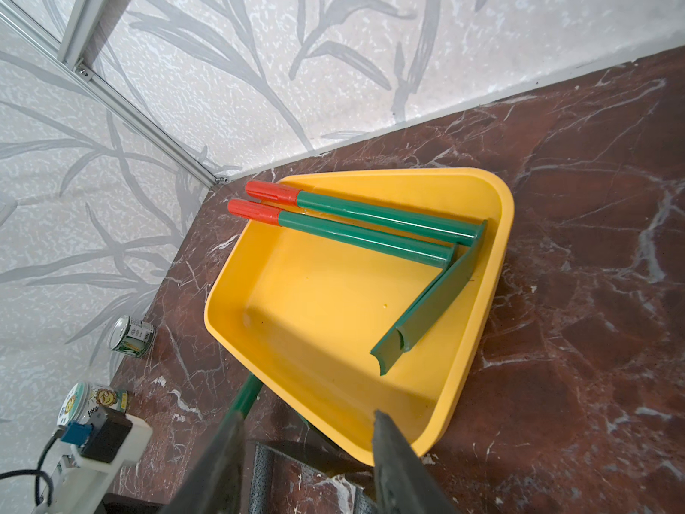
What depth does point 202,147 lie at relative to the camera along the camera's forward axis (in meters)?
0.733

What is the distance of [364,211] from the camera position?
1.157 ft

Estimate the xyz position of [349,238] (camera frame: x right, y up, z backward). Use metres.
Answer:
(0.006, 0.021, -0.352)

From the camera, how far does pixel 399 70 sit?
440mm

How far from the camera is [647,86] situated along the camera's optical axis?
1.025ft

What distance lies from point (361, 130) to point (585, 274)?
0.400 m

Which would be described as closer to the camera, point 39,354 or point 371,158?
point 371,158

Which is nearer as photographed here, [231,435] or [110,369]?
[231,435]

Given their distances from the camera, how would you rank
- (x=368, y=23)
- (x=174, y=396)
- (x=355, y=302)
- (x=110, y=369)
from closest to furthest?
(x=355, y=302) → (x=368, y=23) → (x=174, y=396) → (x=110, y=369)

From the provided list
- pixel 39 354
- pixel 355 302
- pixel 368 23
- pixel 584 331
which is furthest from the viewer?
pixel 39 354

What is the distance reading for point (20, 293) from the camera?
51.9 centimetres

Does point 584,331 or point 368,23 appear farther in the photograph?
point 368,23

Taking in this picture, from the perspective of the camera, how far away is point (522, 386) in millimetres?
252

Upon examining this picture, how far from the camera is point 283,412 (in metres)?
0.347

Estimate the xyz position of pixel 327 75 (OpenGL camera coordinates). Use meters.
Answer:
(-0.028, 0.276, -0.475)

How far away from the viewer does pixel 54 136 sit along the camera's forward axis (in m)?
0.558

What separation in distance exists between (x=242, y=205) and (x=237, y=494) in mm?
400

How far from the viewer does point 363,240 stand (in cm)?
34.4

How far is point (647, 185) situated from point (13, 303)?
966 millimetres

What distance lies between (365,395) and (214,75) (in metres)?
0.576

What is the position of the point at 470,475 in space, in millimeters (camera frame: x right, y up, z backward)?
(98, -159, -240)

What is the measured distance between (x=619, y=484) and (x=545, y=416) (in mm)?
45

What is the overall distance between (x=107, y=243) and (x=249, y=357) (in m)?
0.581
